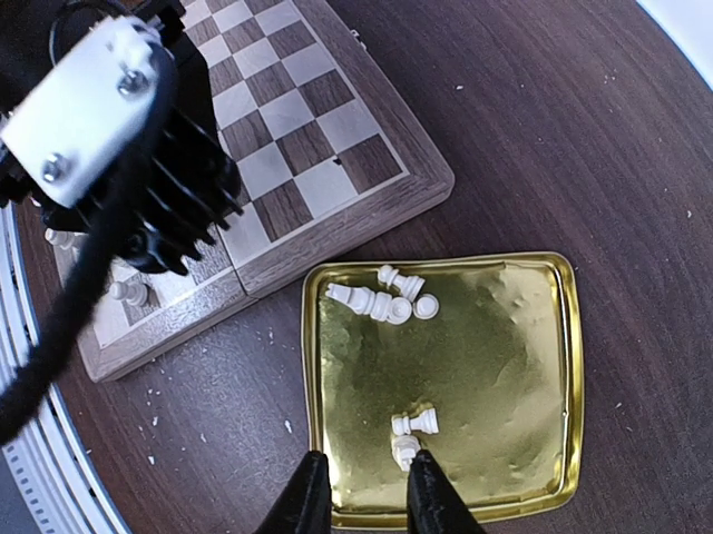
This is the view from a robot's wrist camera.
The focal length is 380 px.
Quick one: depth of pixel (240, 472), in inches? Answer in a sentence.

Seen from the camera, pixel (240, 472) lies at a depth of 8.8 in.

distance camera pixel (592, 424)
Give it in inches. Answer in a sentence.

Along the camera's viewing axis, pixel (592, 424) is 8.5 in out.

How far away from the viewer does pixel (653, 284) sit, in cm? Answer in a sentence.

Pixel (653, 284) lies at roughly 23.0 cm from the camera.

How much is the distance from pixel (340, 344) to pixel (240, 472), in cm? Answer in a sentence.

A string stretched from pixel (340, 344) to pixel (240, 472) would measure 11.7 cm.

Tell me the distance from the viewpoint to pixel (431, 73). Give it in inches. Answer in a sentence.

In camera coordinates, pixel (431, 73) has a depth of 10.5 in.

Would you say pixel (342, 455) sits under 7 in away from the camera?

no

